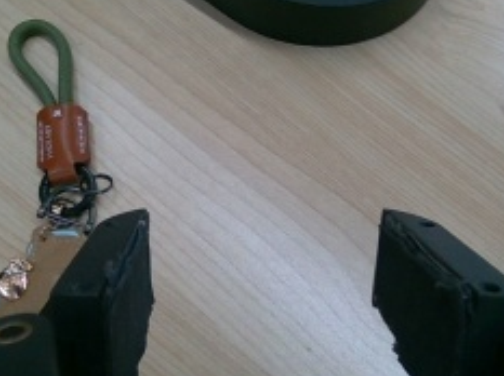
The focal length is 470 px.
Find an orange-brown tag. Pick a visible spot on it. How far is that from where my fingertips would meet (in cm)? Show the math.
Where the fingertips would meet: at (261, 245), depth ≈ 11.2 cm
Orange-brown tag: at (63, 126), depth ≈ 22.9 cm
Forward = object depth - fingertip depth = 22.9 - 11.2 = 11.7 cm
Right of the fingertips ≈ -8.7 cm
Down from the fingertips ≈ -5.1 cm
Straight-line distance = √(forward² + right² + down²) = √(11.7² + (-8.7)² + (-5.1)²) = 15.4 cm
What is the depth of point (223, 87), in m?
0.251
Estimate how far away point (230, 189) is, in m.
0.230
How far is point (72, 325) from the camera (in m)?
0.071
